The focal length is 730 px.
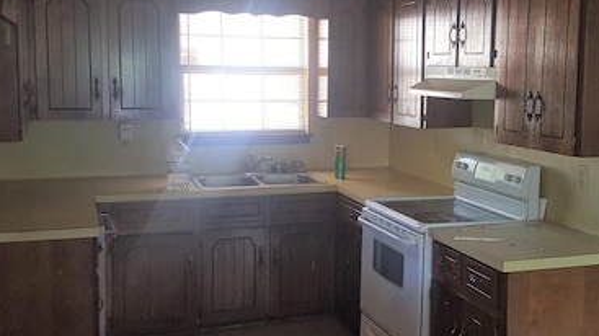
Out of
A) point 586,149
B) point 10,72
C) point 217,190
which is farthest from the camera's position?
point 217,190

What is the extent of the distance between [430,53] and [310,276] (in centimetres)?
156

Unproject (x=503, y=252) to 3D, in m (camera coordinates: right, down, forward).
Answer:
(0.80, 0.33, 2.86)

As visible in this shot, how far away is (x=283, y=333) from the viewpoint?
14.4ft

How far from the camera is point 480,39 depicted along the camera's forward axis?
3394 millimetres

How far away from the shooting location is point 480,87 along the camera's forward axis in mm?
3273

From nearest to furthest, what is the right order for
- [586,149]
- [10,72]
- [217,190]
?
[586,149], [10,72], [217,190]

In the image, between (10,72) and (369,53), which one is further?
(369,53)

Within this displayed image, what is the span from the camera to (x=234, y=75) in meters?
4.80

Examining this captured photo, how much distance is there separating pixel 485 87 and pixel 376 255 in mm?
1042

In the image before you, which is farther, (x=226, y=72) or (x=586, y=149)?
(x=226, y=72)

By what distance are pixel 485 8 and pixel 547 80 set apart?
1.89 feet

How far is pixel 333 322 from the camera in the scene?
454 cm

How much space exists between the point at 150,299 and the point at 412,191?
1.61 m

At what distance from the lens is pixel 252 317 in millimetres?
4489

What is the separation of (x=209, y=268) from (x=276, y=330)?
1.81 feet

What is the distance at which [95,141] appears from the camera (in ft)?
15.2

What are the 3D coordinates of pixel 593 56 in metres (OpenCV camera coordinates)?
(1.12, -0.43, 2.73)

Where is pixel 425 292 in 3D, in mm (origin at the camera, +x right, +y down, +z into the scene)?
(565, 560, 3295)

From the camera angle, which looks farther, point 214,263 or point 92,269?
point 214,263

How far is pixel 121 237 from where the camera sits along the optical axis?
417 cm

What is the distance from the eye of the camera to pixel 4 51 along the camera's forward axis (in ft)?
10.8

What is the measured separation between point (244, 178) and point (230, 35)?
931mm
